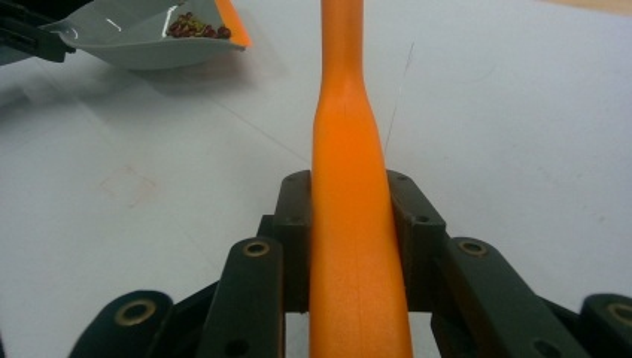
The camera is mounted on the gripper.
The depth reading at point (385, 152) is 9.0 in.
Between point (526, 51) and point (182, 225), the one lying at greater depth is point (526, 51).
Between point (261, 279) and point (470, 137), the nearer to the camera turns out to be point (261, 279).
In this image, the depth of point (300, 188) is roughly 3.8 in.
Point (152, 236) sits 8.3 in from the camera.
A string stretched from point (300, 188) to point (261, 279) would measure 1.6 in.
